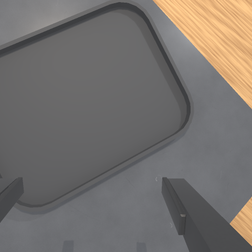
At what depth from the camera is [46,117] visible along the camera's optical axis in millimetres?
252

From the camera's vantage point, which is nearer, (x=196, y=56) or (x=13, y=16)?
(x=13, y=16)

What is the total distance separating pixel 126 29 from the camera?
0.279 meters

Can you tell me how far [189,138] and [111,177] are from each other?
4.59 inches

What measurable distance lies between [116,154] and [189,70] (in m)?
0.151

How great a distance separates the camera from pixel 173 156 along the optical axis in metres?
0.284

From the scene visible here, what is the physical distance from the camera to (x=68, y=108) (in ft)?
0.844

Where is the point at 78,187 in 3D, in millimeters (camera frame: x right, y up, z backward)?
(-55, -71, -245)

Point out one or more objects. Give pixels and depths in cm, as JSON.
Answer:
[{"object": "tray", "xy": [73, 101], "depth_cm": 25.9}]

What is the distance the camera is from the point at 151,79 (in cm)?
28.2

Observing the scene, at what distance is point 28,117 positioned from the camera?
0.811 ft

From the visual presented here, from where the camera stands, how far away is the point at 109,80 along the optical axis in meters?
0.270

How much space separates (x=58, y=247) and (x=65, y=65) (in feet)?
0.717

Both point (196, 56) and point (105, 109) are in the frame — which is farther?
point (196, 56)

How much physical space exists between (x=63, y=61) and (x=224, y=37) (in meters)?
0.227

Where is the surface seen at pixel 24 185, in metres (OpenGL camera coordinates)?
(-0.117, -0.069, -0.242)

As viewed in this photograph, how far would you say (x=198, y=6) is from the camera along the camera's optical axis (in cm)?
30.6
